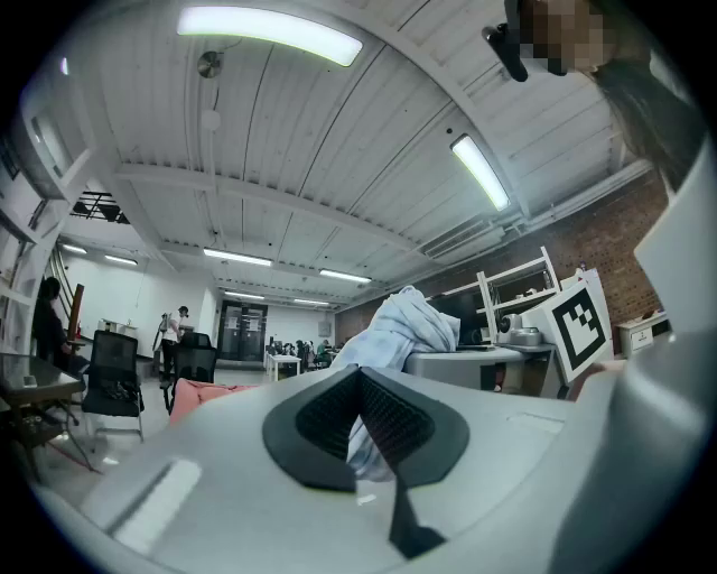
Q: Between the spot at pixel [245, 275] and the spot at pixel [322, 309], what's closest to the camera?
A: the spot at pixel [245, 275]
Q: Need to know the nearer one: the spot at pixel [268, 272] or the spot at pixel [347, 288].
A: the spot at pixel [268, 272]
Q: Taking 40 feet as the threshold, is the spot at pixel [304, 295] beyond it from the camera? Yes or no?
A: no
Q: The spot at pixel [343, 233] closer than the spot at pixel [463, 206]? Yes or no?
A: no
